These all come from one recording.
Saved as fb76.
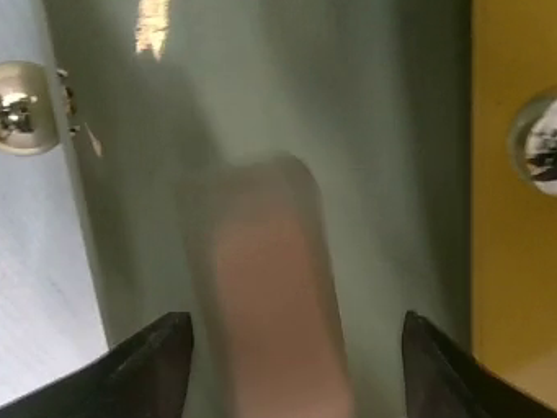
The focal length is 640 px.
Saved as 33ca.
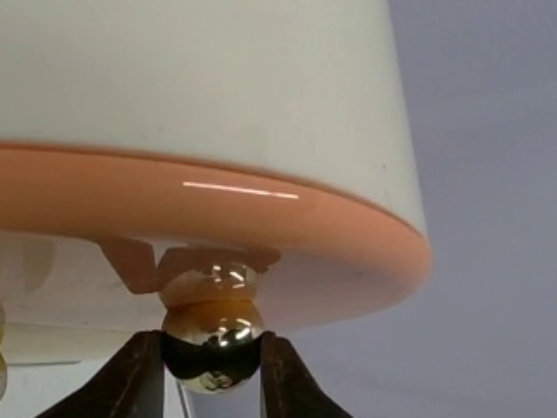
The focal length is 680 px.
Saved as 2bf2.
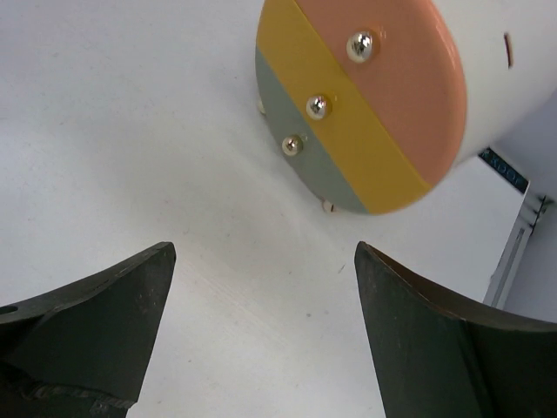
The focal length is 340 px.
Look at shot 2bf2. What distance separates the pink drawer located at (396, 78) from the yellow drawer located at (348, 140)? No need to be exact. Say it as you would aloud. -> seven centimetres
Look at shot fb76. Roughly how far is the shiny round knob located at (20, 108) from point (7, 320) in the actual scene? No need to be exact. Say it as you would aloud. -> eleven centimetres
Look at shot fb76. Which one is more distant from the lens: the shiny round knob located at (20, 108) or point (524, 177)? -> the shiny round knob located at (20, 108)
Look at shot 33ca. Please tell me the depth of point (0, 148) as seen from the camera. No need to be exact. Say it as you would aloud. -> eight centimetres
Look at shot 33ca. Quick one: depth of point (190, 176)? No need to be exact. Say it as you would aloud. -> nine centimetres
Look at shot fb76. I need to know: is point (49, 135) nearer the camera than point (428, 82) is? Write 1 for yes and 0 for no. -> 1
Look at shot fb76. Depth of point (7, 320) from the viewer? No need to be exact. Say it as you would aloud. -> twenty-four centimetres
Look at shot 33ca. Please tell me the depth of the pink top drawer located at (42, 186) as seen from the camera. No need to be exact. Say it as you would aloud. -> eight centimetres
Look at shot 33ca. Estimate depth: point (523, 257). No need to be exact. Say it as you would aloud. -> fifty-two centimetres
